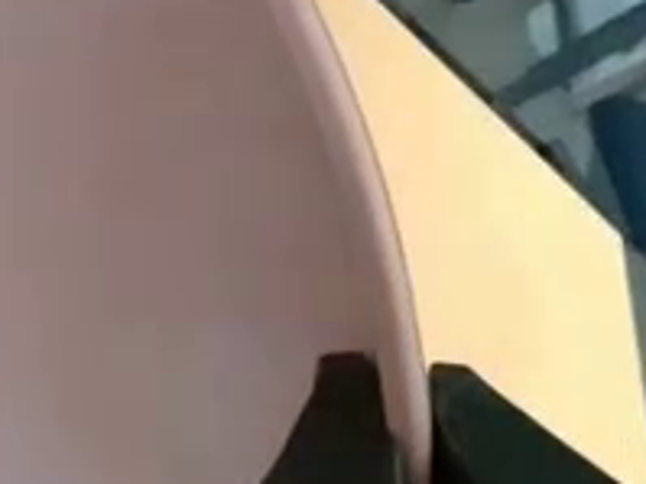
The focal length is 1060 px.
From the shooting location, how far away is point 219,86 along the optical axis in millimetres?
118

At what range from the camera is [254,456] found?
133 mm

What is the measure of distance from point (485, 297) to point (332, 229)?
1.018 m

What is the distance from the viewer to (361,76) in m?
1.099

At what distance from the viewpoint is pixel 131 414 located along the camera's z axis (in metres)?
0.143

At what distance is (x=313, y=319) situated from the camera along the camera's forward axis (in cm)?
12.0

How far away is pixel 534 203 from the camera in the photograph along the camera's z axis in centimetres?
132.9

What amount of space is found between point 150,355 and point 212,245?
21 millimetres

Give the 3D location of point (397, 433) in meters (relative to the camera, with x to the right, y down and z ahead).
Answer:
(0.006, 0.016, 0.090)

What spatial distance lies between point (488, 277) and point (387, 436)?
1.070 m

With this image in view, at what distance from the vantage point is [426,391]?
0.313ft

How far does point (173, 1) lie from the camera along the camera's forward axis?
0.385 feet

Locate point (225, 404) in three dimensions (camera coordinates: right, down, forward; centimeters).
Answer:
(-1.2, 2.1, 13.3)

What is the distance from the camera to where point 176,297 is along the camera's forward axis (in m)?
0.133

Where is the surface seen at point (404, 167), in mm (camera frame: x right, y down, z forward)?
(85, -77, 1091)

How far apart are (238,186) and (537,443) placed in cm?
5.1

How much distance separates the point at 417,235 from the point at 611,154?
2.262m

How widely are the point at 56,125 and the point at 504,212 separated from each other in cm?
113.5
